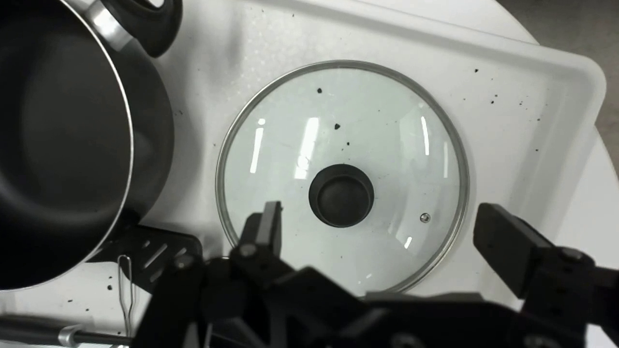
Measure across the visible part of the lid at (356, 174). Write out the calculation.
Real size ≈ 24.5 cm
Edge pixels: (232, 124), (462, 218)
Size in the image = √((462 − 232)² + (218 − 124)²) = 248 px
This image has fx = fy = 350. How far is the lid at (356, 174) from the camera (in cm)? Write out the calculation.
Depth = focal length × real size / size in the image = 350 × 24.5 / 248 = 34.6 cm
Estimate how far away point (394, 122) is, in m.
0.343
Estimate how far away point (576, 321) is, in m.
0.081
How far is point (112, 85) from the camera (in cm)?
35.9
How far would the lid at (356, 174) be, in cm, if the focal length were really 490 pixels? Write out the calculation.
Depth = focal length × real size / size in the image = 490 × 24.5 / 248 = 48.4 cm
